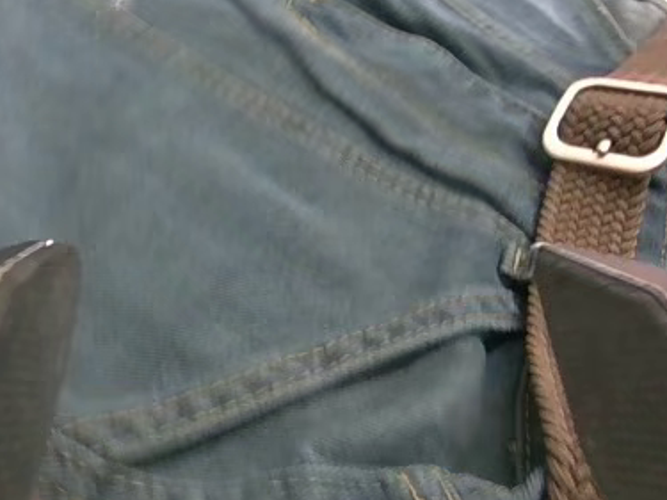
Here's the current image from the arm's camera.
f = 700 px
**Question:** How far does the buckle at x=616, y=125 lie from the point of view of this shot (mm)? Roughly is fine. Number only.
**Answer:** 257

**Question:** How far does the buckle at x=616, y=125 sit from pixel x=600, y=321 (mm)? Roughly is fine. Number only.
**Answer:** 191

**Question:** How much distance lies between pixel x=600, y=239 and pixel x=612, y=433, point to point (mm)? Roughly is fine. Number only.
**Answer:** 163

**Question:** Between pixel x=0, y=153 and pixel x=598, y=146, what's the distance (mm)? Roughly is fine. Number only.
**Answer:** 194

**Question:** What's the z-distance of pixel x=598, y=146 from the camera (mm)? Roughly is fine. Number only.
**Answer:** 250

